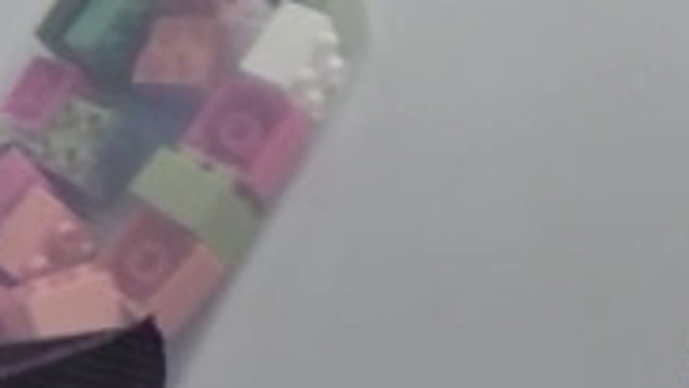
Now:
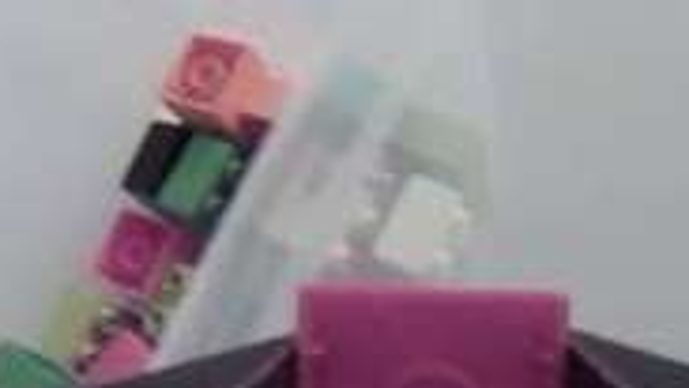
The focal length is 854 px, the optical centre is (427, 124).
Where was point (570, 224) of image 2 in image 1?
[445, 62]
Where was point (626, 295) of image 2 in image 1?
[494, 125]
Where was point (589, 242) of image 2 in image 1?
[461, 78]
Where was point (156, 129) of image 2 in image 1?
out of view
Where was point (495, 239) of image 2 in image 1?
[371, 78]
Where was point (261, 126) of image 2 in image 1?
out of view
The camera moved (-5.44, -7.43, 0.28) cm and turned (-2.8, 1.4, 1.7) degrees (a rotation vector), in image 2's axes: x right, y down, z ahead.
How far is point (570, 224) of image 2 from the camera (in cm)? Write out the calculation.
In image 1: (445, 62)
Lens distortion: small
With the camera's turn undone = (445, 62) rotated by (2.8, -1.4, -1.7) degrees = (422, 20)
Disparity in y = 20 - 224 = -204 px
Pixels from centre = 20 - 124 = -104 px
Depth = (focal length * move down - pixels from centre * move ahead) / disparity = (854 * (-7.43) - (-104) * 0.28) / (-204) = (-6345.22 - (-29.12)) / (-204) = -6316.1 / (-204) = 31.0 cm
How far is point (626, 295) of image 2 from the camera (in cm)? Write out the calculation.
In image 1: (494, 125)
Lens distortion: small
With the camera's turn undone = (494, 125) rotated by (2.8, -1.4, -1.7) degrees = (472, 82)
Disparity in y = 82 - 295 = -213 px
Pixels from centre = 82 - 124 = -42 px
Depth = (focal length * move down - pixels from centre * move ahead) / disparity = (854 * (-7.43) - (-42) * 0.28) / (-213) = (-6345.22 - (-11.76)) / (-213) = -6333.46 / (-213) = 29.7 cm
